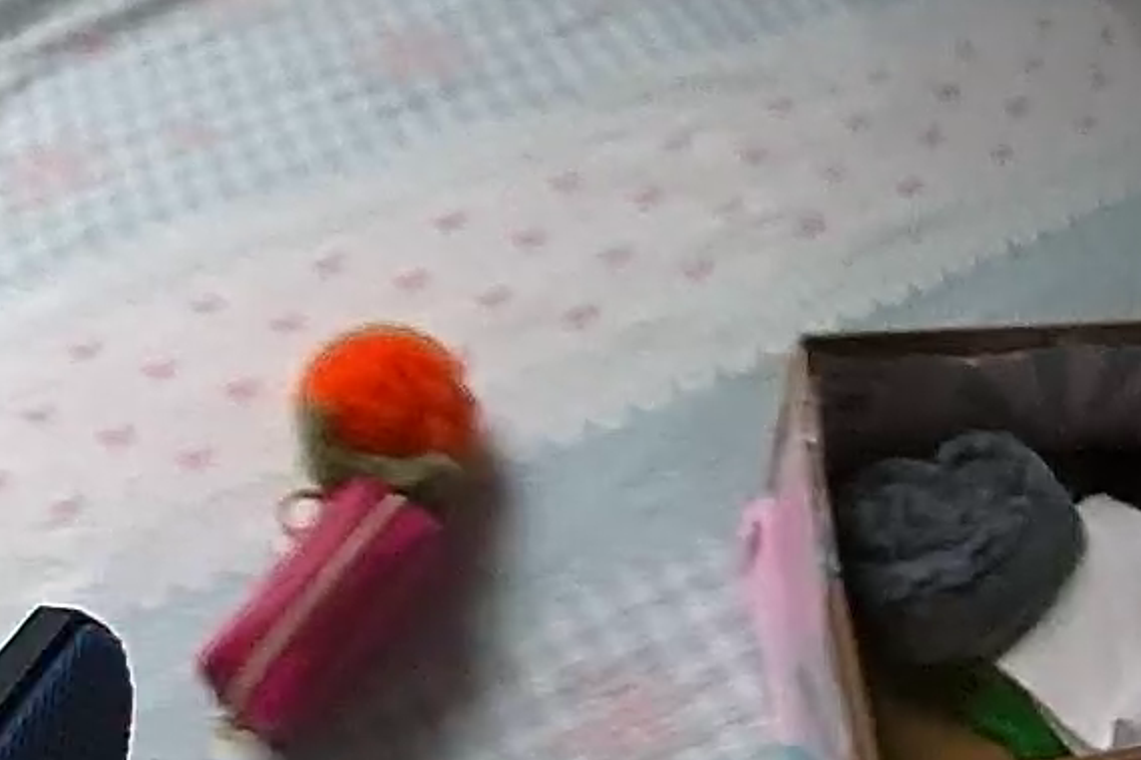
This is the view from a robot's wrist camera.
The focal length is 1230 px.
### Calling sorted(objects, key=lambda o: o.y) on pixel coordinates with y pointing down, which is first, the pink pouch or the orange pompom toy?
The orange pompom toy

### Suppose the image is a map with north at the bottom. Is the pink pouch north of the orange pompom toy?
Yes

